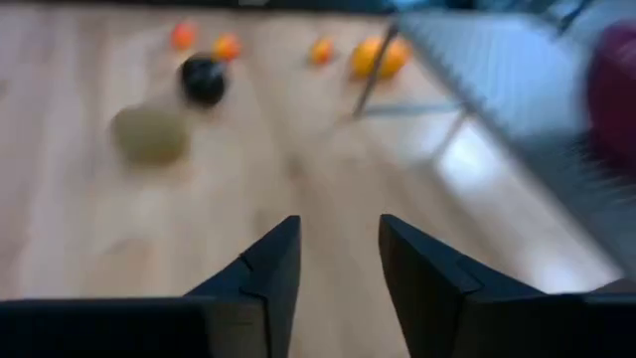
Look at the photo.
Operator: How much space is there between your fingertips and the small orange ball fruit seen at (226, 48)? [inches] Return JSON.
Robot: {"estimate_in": 16.4}
